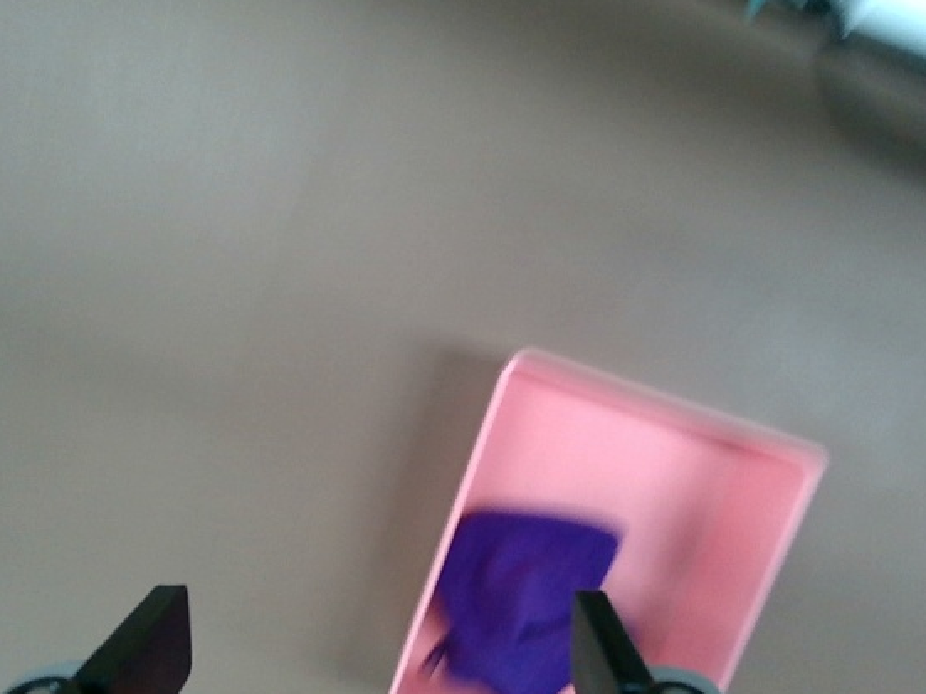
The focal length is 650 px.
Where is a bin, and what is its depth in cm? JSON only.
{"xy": [646, 405], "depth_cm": 56.6}
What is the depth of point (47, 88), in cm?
54.7
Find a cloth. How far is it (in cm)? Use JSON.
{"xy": [528, 607], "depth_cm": 54.4}
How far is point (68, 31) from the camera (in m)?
0.541
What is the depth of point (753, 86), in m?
0.538
